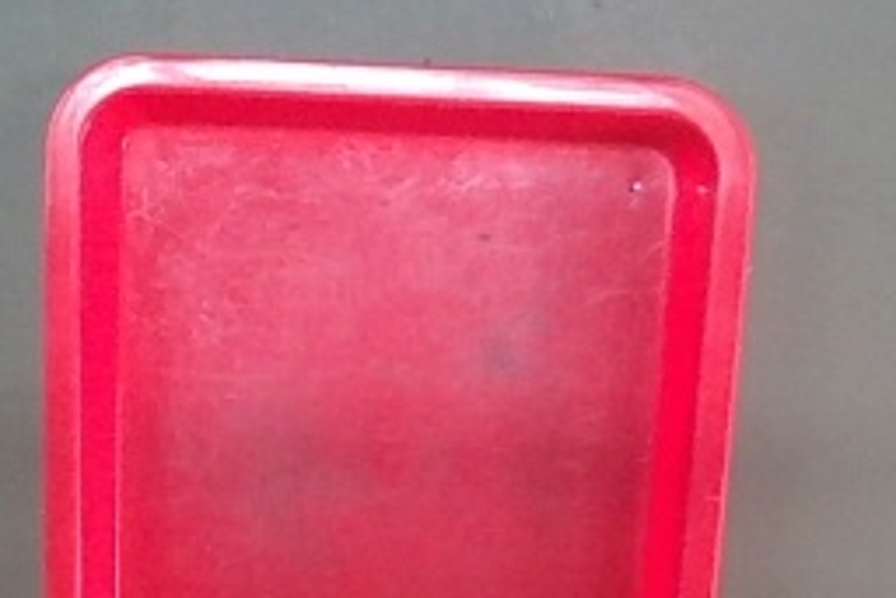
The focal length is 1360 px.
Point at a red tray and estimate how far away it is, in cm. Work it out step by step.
Location: (390, 326)
Edges: (51, 465), (723, 496)
Span in pixels = √((723 − 51)² + (496 − 465)²) = 673 px
Physical span ≈ 26.4 cm
Distance from the camera = focal length × physical span ÷ span in pixels = 1360 × 26.4 ÷ 673 = 53.3 cm
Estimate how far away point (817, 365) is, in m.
0.54
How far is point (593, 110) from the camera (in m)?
0.51
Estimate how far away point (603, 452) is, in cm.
55.3
